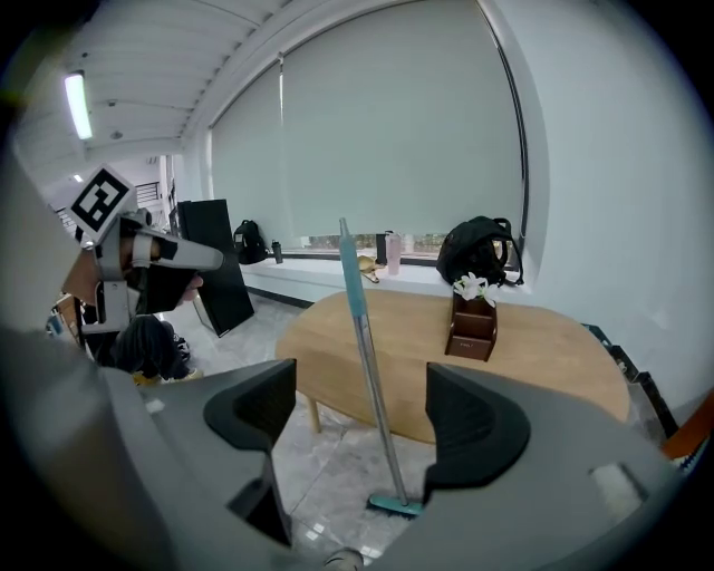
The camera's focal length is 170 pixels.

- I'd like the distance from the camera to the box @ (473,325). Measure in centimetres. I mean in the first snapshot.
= 33.4
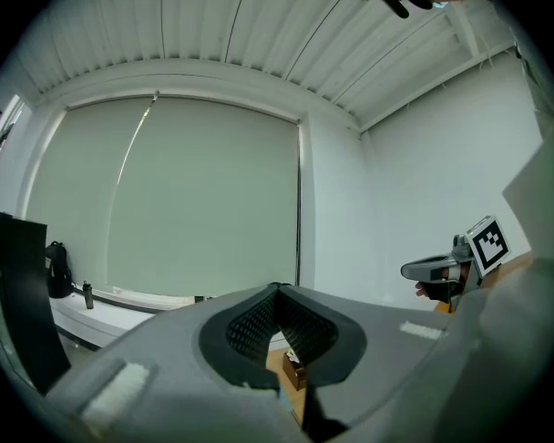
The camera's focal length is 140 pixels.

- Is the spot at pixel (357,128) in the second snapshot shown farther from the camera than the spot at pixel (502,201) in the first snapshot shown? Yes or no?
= Yes.
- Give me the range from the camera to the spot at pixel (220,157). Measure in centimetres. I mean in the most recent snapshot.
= 112.3
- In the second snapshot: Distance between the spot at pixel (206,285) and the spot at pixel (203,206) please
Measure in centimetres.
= 64.2
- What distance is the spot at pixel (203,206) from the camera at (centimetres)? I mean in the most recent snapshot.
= 103.4
